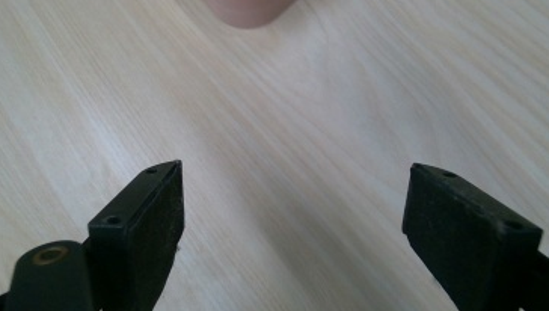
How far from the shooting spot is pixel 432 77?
6.05 inches

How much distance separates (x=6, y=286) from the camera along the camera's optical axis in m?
0.149

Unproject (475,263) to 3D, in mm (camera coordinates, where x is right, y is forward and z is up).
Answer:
(42, 70, -23)

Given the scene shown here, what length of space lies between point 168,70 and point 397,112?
0.111 meters

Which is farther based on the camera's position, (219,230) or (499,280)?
(219,230)

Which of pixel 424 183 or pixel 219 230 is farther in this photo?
pixel 219 230

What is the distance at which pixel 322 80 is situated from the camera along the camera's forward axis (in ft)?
0.509

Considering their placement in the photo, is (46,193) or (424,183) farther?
(46,193)

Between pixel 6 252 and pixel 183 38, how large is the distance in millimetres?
134

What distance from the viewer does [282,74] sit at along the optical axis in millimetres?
155

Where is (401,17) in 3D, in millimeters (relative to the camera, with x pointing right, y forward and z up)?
(61, 159, 66)

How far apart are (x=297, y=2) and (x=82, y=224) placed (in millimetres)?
150

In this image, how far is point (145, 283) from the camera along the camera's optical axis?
0.068m

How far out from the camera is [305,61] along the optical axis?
0.516ft

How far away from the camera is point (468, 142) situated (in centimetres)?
14.8

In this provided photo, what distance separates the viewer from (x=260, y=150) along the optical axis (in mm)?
150

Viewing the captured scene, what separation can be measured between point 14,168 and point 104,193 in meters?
0.050

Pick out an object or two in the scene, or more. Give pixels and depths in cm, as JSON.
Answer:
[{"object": "dish", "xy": [248, 2], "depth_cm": 14.3}]
